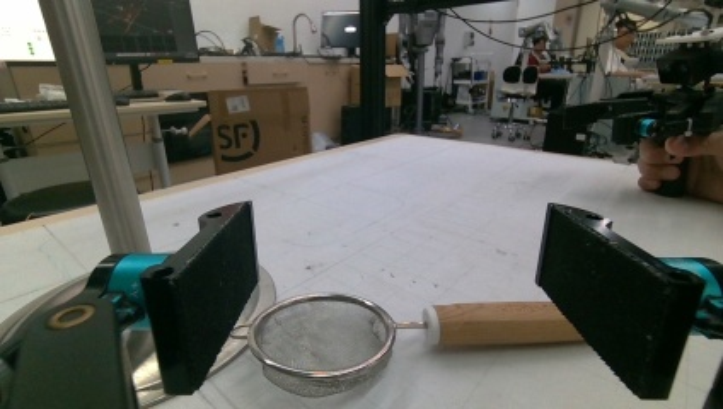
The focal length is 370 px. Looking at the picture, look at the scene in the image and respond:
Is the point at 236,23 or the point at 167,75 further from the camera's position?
the point at 236,23

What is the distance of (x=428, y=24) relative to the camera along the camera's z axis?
3.56 meters

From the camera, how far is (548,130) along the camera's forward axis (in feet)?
10.12

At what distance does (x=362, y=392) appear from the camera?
0.16m

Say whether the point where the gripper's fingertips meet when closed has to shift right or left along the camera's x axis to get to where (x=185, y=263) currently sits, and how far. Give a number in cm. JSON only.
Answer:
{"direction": "left", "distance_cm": 4.3}

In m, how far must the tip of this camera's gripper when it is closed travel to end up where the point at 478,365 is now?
0.10

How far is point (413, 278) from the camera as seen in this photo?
25.0cm

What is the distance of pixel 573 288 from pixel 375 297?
0.504 ft

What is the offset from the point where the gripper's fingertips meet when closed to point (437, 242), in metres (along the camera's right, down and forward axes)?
(0.052, 0.026, 0.188)

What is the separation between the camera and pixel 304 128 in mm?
2053

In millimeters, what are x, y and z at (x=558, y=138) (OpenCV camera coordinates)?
(1644, -534, 3046)

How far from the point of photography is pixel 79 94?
6.47 inches

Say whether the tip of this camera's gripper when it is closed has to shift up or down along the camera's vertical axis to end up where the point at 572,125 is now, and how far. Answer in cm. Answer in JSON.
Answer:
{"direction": "up", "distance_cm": 9.5}

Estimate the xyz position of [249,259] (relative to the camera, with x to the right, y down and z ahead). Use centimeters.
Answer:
(-2.9, 1.5, 9.6)

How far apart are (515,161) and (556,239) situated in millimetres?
517

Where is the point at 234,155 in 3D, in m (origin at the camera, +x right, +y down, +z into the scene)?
(-0.658, -0.248, 1.931)

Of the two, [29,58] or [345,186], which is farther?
[29,58]

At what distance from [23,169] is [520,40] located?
479.1 centimetres

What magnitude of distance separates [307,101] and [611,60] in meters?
2.88

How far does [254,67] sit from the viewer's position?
277.9 centimetres

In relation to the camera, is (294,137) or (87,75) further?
(294,137)

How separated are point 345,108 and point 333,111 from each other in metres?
0.16

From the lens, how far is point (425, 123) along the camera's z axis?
4.23m

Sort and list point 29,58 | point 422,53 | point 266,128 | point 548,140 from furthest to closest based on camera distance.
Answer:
point 422,53 > point 548,140 > point 266,128 > point 29,58

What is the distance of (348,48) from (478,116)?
252.7 centimetres

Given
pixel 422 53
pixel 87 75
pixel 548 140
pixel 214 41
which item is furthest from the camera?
pixel 422 53

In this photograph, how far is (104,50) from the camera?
155.5cm
